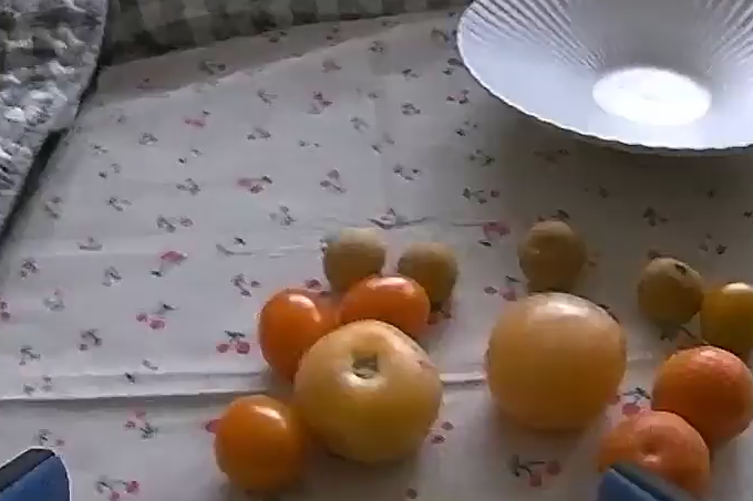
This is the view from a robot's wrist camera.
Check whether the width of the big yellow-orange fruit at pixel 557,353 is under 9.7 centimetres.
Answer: yep
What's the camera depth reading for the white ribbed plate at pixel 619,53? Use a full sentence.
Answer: The white ribbed plate at pixel 619,53 appears at a camera distance of 46.0 centimetres.
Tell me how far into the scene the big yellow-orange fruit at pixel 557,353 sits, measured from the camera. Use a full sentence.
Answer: As far as I can tell, the big yellow-orange fruit at pixel 557,353 is 27.8 centimetres from the camera.
